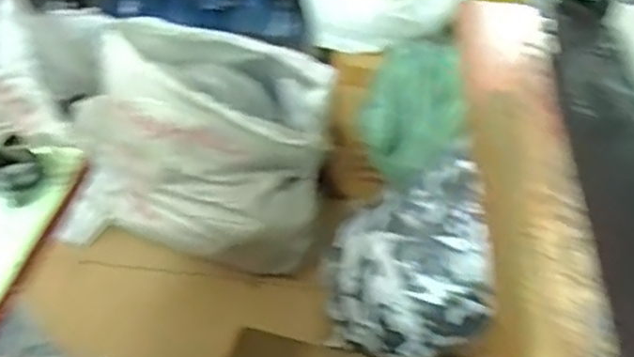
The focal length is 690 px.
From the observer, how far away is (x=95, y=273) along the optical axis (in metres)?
1.865

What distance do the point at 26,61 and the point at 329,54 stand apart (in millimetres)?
807

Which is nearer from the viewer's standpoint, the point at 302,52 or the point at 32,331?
the point at 32,331

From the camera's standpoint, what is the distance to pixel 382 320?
5.350ft

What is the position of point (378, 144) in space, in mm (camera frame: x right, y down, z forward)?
(167, -92, 1841)

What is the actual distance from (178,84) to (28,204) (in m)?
0.655

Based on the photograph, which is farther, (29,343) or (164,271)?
(164,271)

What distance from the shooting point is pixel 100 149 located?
1866 millimetres

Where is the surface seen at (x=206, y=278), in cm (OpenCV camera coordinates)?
(-31.2, 28.2, 194.7)

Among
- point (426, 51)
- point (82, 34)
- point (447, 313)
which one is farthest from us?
point (82, 34)

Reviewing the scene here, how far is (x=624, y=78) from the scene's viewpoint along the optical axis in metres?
0.947

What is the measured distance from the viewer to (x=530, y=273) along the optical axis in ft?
1.942

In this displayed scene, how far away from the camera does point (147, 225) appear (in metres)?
1.886

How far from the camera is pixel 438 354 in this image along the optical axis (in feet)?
5.310

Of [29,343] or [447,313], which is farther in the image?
[447,313]

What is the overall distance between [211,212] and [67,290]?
0.429 meters

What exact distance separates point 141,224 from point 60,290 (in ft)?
0.872

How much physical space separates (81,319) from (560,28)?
1.404m

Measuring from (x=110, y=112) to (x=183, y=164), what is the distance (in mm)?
270

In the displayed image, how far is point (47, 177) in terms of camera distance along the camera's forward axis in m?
1.084

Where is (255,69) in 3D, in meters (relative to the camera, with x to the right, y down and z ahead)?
(-0.167, -0.295, 1.855)

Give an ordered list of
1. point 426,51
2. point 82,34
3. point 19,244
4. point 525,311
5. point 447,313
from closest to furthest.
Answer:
point 525,311
point 19,244
point 447,313
point 426,51
point 82,34

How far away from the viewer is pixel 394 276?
1.608m
